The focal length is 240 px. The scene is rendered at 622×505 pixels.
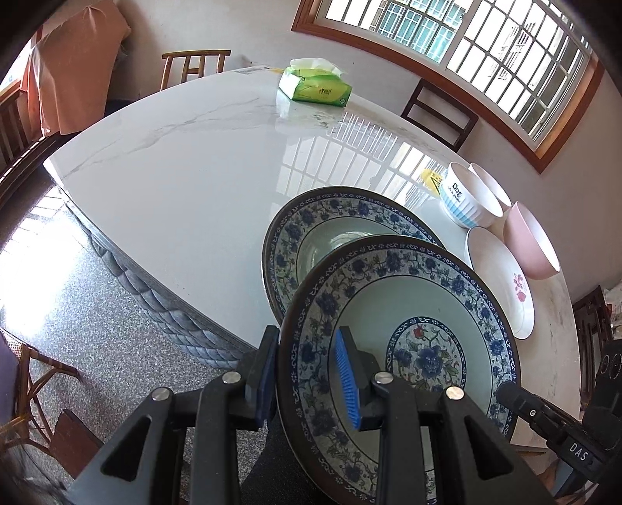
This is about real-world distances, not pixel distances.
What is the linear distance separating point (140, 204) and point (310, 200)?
0.544 feet

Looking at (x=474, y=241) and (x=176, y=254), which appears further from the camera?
(x=474, y=241)

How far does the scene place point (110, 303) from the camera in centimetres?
70.7

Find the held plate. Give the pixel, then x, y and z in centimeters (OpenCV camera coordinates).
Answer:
(404,342), at (7.0, 5.3, 15.6)

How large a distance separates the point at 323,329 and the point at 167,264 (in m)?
0.127

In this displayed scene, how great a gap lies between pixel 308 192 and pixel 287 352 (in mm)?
149

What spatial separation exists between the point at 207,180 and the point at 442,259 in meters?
0.234

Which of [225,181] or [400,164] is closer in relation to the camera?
[225,181]

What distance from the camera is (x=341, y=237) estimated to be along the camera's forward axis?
0.715 feet

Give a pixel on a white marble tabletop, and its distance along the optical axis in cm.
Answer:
[175,187], 20.4 cm

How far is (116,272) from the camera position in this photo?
32.7 cm

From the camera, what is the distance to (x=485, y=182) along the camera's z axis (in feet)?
1.211

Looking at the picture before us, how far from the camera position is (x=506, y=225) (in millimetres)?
295

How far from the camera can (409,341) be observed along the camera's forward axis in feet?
0.517

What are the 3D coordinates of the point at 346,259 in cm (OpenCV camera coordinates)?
(2.5, -0.6, 15.0)

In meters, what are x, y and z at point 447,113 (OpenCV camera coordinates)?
(0.681, -0.752, 0.829)

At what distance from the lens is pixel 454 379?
0.142m

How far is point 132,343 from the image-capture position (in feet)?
2.197

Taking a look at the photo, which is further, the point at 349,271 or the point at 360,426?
the point at 349,271

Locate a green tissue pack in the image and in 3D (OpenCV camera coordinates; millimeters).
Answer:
(315, 84), at (16, -367, 371)
